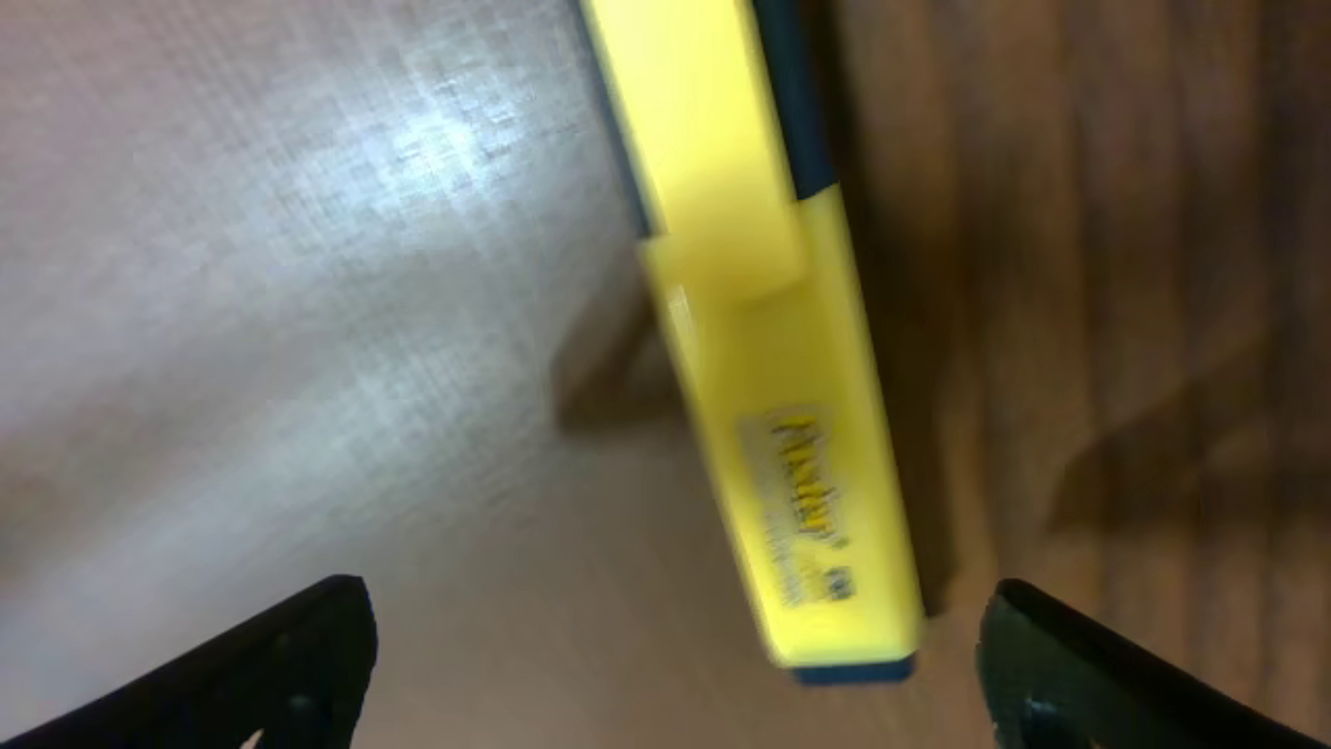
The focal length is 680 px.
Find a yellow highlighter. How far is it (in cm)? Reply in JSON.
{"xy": [703, 65], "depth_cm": 7.1}
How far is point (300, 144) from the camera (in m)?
0.100
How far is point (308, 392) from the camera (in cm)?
12.2
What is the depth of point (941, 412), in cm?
10.2
